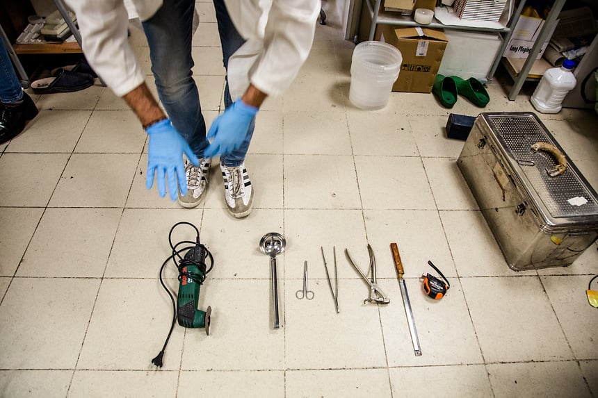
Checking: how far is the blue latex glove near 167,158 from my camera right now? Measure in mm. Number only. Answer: 1038
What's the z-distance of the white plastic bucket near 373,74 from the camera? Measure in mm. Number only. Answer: 1628
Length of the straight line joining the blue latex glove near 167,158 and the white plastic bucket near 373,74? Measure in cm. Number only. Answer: 92.0
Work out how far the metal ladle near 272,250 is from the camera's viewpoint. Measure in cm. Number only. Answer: 127.7
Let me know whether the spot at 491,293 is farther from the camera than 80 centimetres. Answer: yes
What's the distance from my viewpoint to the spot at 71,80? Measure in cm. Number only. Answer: 176.0
